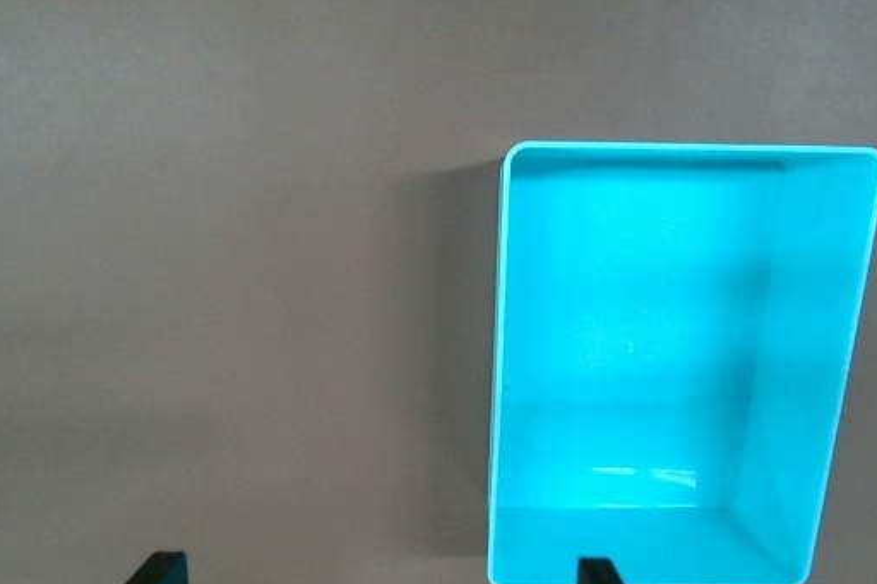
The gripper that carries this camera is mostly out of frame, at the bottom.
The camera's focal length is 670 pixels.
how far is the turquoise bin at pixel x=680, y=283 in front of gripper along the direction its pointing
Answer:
14.6 in more.
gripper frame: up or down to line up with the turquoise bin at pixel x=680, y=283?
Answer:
Shift up.
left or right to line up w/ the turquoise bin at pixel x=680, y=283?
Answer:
Right for the turquoise bin at pixel x=680, y=283.
